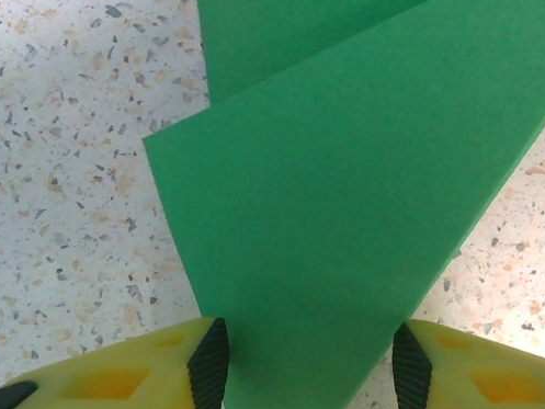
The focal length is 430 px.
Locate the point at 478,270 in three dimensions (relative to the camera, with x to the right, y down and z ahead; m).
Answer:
(0.053, 0.017, 0.106)

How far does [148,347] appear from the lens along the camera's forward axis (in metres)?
0.078

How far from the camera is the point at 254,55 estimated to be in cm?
11.0

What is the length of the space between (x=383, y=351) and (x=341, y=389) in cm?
1.4

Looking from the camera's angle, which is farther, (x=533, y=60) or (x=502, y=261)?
(x=502, y=261)

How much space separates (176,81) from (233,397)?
8.4 centimetres

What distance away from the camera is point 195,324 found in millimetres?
86

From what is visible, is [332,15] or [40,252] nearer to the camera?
[332,15]

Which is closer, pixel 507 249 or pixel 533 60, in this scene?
pixel 533 60

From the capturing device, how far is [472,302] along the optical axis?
106mm

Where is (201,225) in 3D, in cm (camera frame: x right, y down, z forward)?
(-1.8, 0.5, 10.9)

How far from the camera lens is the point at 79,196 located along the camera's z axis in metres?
0.123

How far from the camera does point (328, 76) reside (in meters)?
0.096

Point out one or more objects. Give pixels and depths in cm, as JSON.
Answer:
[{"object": "paper plane", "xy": [359, 172], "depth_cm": 9.5}]

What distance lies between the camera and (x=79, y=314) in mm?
122

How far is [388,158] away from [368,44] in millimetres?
26

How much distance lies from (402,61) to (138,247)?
83mm

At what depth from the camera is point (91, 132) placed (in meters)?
0.123
